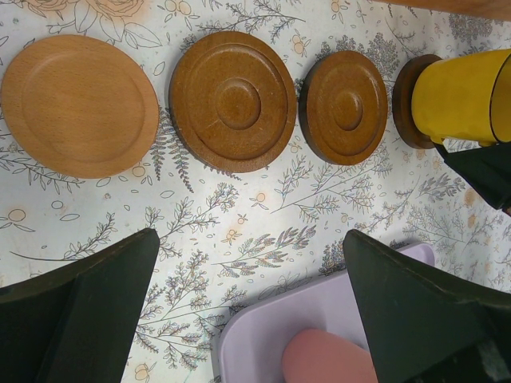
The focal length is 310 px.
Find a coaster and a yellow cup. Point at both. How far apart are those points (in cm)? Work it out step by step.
Coaster: pixel (233, 99), depth ~ 24.8 cm
Yellow cup: pixel (461, 95), depth ~ 29.2 cm
Gap across the image ~ 21.5 cm
Depth gap = 29.2 - 24.8 = 4.4 cm
Total distance = sqrt(gap across the image**2 + depth gap**2) = sqrt(21.5**2 + 4.4**2) = 21.9 cm
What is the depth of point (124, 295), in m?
0.113
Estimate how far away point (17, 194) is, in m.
0.191
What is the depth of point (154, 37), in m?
0.218
